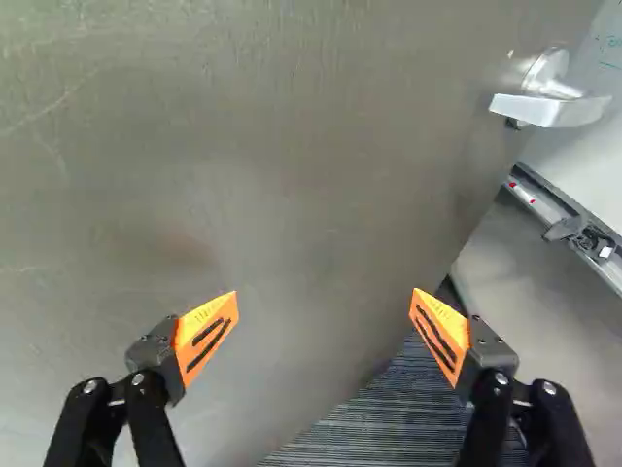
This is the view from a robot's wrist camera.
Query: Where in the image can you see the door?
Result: (242, 146)
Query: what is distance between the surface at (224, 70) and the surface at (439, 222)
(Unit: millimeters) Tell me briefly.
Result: It's about 332 millimeters.
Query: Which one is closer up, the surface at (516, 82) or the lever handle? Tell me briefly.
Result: The lever handle is closer to the camera.
